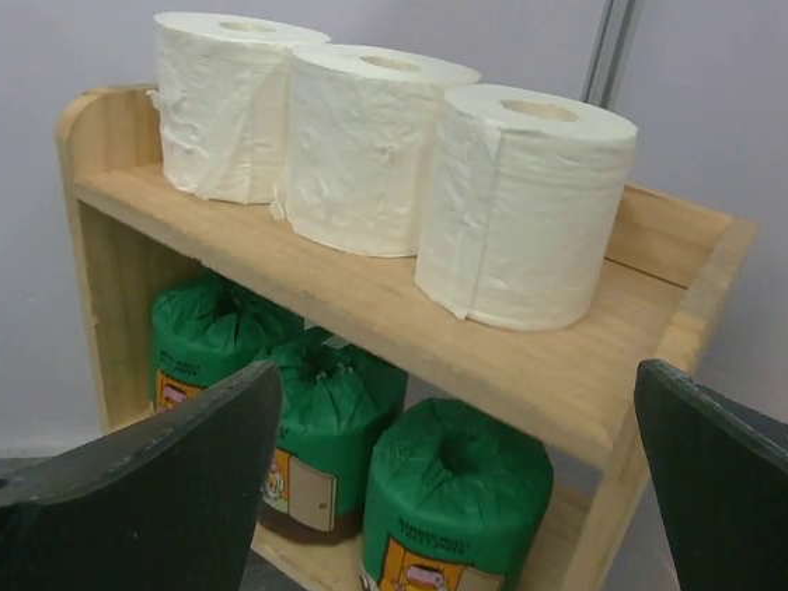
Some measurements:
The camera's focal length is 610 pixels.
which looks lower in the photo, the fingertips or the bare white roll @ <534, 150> In the photo, the fingertips appear lower than the bare white roll @ <534, 150>.
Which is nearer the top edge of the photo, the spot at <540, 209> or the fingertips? The spot at <540, 209> is closer to the top edge than the fingertips.
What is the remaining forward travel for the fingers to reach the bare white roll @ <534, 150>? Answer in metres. Estimated 0.137 meters.
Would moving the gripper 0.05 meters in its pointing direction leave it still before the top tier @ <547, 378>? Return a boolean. True
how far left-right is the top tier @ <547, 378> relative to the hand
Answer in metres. Maybe 0.039 meters right.
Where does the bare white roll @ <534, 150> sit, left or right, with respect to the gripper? Confirmed: right.
